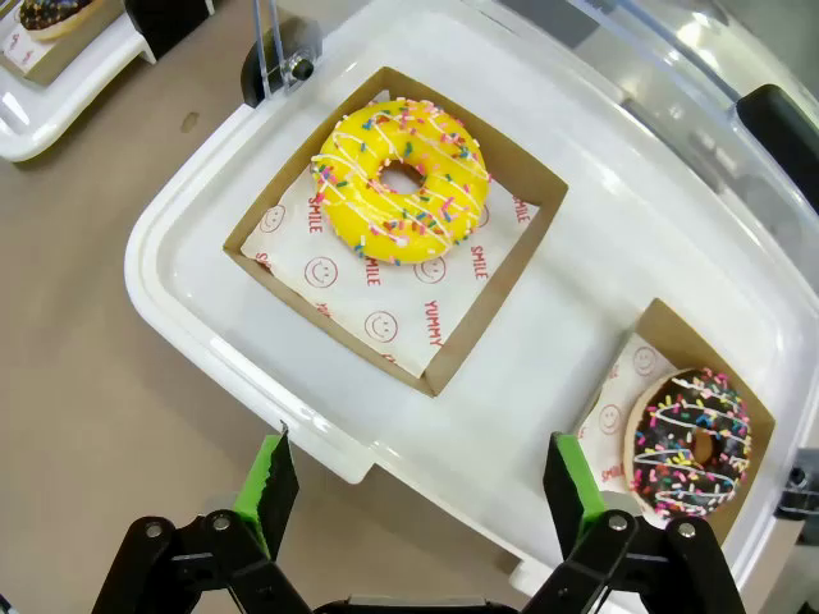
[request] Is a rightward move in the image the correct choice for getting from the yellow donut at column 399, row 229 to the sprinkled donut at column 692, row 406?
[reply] yes
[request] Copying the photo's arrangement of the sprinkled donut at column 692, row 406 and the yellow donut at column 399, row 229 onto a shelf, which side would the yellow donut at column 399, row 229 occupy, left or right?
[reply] left
